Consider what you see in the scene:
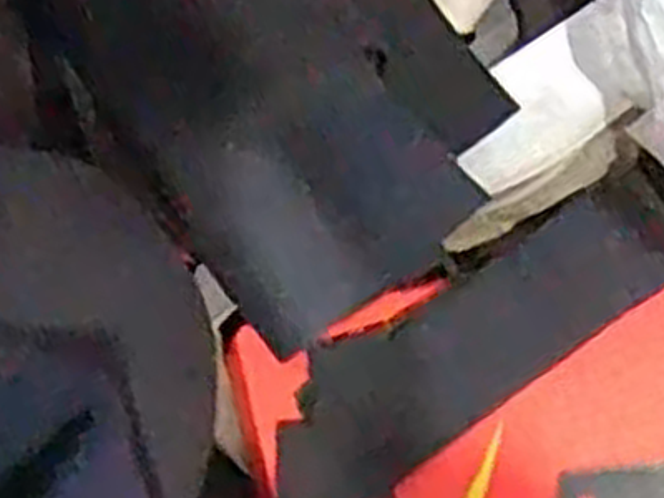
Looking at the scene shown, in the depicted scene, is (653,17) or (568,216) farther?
(568,216)

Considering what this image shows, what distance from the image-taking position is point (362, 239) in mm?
551

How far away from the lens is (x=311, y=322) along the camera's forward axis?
548 mm

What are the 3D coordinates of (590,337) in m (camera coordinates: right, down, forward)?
(0.106, 0.036, 0.530)

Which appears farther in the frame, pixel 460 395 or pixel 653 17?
pixel 460 395

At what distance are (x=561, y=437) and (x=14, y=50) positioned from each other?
26.7 cm

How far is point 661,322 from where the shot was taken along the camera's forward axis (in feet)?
1.75

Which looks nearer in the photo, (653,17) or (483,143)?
(653,17)

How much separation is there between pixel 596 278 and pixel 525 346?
0.04 meters

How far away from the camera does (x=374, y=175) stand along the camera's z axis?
550 mm

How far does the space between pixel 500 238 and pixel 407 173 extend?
4.8 cm

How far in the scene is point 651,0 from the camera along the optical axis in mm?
485

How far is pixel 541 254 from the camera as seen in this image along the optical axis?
0.54 m

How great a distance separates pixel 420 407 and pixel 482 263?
67mm

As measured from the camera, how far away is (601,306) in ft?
1.75

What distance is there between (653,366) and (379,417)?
0.12m

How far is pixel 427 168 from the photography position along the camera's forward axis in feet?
1.81

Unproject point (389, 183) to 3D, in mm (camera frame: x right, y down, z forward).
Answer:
(24, -28, 551)

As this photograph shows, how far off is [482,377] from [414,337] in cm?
3.3

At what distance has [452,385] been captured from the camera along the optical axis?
53.6 centimetres

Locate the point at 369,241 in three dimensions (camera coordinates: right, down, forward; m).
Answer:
(0.016, -0.003, 0.551)
